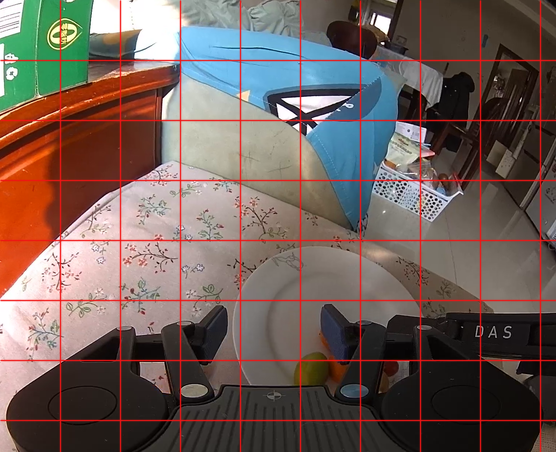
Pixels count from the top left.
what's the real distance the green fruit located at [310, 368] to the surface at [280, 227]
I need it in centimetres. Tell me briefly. About 19.0 centimeters apart.
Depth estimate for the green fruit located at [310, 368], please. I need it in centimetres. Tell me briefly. Estimated at 19.0 centimeters.
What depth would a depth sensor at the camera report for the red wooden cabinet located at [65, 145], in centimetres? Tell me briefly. About 22.7 centimeters.
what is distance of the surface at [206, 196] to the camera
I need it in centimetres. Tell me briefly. Maybe 36.2 centimeters.
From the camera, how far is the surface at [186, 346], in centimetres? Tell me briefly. It's roughly 8.2 centimeters from the lens.
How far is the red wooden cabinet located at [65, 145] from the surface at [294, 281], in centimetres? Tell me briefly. I'd say 29.6 centimeters.
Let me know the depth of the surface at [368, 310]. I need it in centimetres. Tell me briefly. Approximately 27.3 centimeters.
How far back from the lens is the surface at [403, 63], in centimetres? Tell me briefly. Estimated at 181.9 centimeters.
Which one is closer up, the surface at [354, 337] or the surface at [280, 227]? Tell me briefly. The surface at [354, 337] is closer to the camera.
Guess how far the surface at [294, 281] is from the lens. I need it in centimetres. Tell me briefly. 27.9 centimeters or so.
